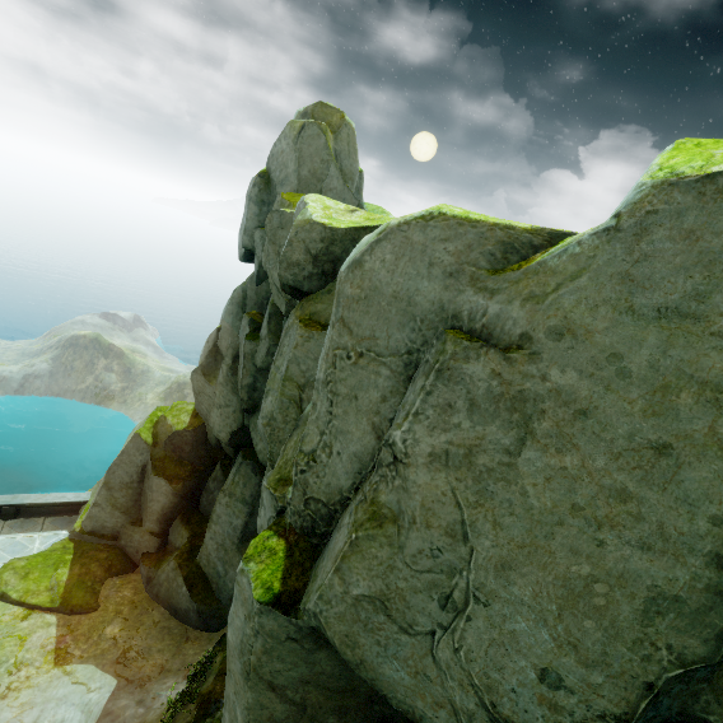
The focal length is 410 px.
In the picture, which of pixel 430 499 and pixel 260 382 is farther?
pixel 260 382

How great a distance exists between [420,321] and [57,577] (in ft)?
63.7

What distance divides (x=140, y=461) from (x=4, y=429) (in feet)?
127

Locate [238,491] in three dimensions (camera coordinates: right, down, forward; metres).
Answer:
(-4.92, 5.19, 16.21)

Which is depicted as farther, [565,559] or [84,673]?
[84,673]

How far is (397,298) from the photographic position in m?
4.15

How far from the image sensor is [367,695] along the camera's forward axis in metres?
4.43

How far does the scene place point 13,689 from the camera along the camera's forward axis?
1255cm

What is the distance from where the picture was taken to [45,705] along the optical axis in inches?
489

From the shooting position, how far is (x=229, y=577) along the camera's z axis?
16128mm

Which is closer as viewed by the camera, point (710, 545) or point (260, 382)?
point (710, 545)

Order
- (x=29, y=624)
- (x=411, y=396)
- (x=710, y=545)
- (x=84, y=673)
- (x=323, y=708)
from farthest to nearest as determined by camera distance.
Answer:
(x=29, y=624)
(x=84, y=673)
(x=323, y=708)
(x=411, y=396)
(x=710, y=545)

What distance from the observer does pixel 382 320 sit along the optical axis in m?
4.25

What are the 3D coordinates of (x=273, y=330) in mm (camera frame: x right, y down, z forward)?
(-2974, -1056, 13534)

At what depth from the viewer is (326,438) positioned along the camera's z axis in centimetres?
472

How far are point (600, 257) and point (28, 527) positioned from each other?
24.7 meters

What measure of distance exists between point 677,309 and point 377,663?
3868 mm

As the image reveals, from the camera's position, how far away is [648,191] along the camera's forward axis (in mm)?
3011

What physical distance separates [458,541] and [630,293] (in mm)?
2336

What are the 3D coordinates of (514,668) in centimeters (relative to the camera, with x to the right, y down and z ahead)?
(117, 236, 318)

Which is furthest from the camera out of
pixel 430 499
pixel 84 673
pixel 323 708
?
pixel 84 673

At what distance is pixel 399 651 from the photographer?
12.1 ft

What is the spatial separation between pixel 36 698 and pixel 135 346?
59.5 metres
